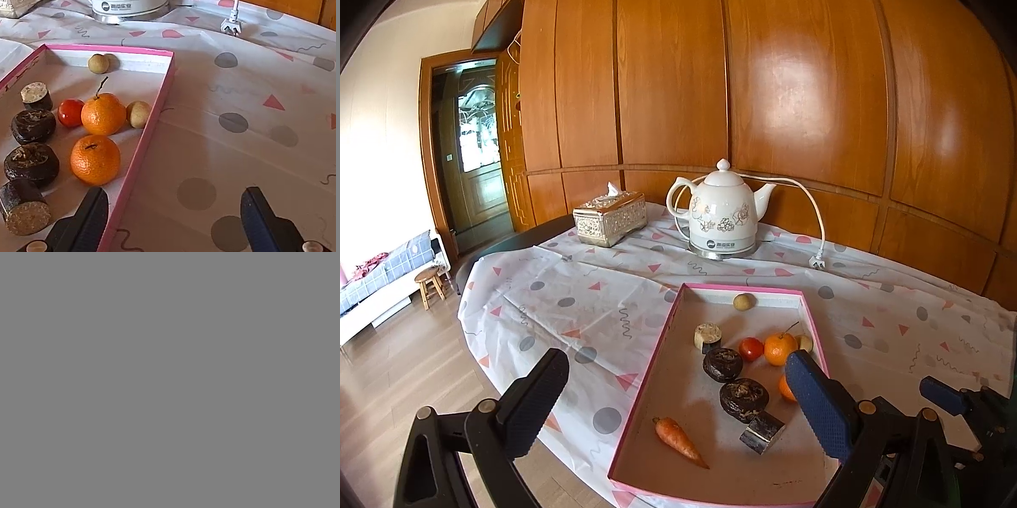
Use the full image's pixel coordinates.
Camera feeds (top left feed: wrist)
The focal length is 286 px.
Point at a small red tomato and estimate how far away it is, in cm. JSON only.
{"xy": [71, 112], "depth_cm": 25.0}
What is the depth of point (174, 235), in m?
0.187
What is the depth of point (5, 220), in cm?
15.6
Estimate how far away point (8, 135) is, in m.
0.254
